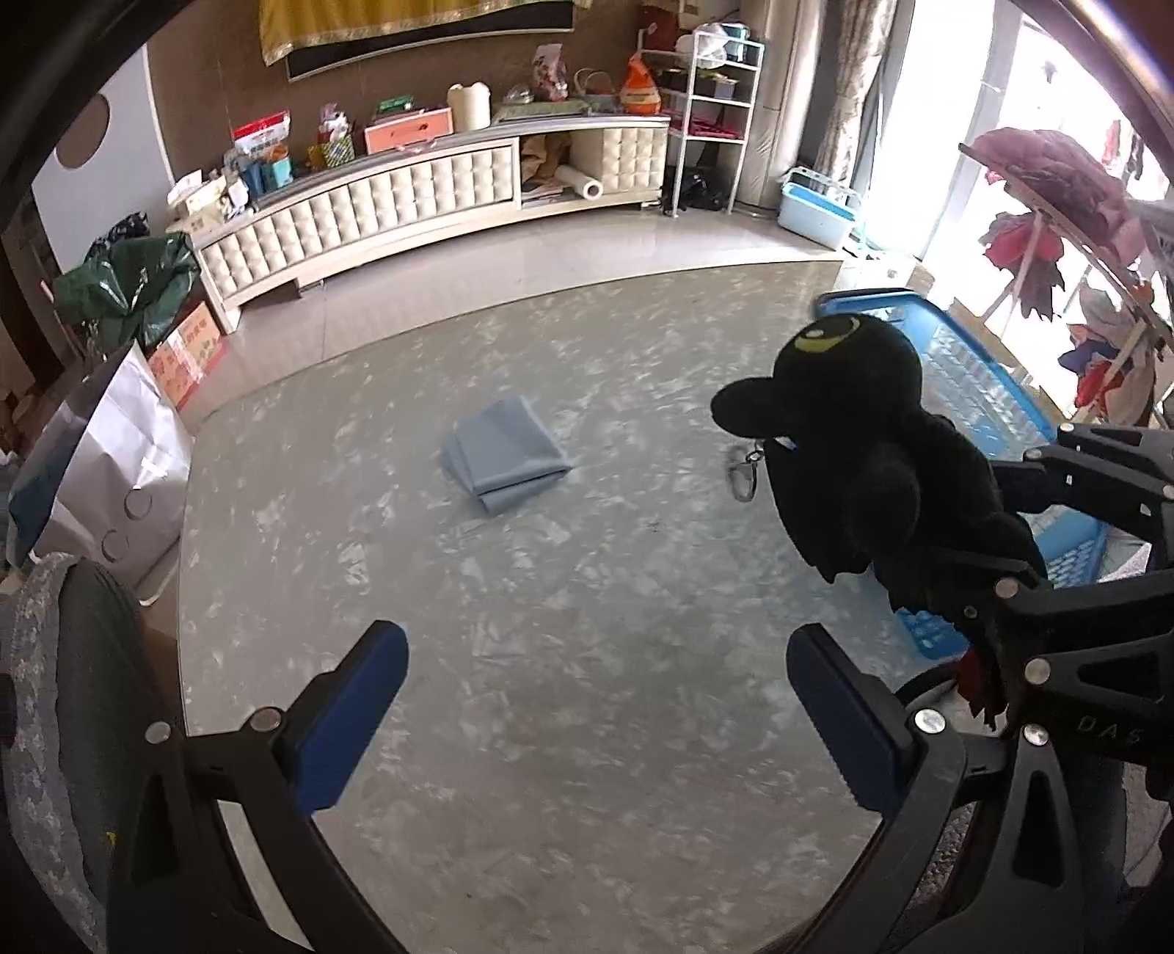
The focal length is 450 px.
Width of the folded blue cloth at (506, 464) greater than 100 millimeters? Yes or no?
no
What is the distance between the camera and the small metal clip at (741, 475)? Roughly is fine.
Its depth is about 32 centimeters.
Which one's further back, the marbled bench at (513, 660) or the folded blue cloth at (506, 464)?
The folded blue cloth is the farther one.
